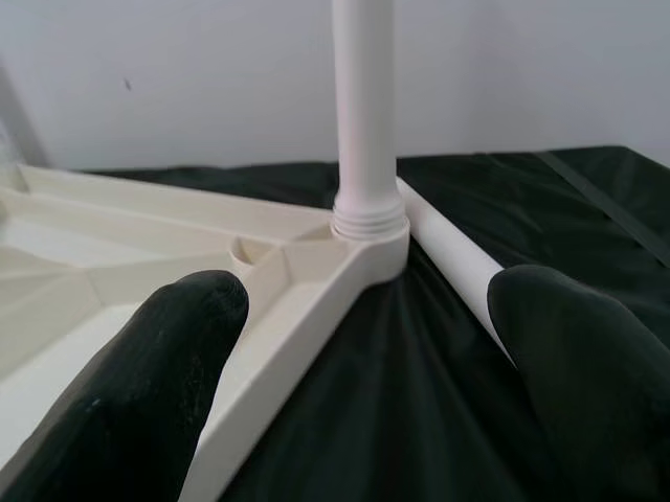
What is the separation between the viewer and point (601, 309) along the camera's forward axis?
0.236 feet

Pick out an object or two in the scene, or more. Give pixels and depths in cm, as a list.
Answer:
- loose white leg [450,246]: 28.0 cm

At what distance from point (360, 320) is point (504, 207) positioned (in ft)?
0.692

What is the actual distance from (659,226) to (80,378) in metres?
0.419

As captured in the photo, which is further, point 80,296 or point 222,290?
point 80,296

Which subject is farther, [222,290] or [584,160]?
[584,160]

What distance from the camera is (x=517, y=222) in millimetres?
371

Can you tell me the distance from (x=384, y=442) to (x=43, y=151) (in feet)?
1.797

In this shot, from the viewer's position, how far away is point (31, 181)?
464 millimetres

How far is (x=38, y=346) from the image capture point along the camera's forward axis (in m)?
0.256

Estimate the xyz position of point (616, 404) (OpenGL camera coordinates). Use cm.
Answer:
(4.1, -2.4, -6.2)

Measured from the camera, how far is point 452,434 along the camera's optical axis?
18.8 centimetres

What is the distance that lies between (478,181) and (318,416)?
0.335 metres

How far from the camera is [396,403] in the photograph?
207mm

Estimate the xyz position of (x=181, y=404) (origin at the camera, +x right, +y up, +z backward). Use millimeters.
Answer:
(-25, -26, -68)

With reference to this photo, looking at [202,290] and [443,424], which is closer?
[202,290]

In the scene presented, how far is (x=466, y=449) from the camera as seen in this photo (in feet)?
0.595

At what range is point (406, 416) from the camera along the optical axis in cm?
19.9
